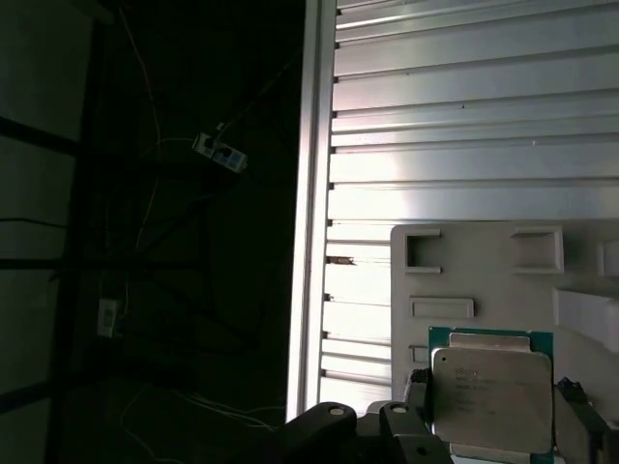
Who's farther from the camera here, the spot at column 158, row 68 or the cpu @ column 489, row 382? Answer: It would be the spot at column 158, row 68.
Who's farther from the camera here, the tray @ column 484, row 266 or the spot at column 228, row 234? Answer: It would be the spot at column 228, row 234.
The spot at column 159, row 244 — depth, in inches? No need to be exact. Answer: It's roughly 56in from the lens.
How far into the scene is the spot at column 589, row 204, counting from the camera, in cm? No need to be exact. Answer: Looks like 33cm.
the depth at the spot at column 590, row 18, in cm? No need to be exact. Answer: Looks like 34cm.
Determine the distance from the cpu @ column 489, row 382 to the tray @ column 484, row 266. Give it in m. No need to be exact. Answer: Roughly 0.20m in a straight line.
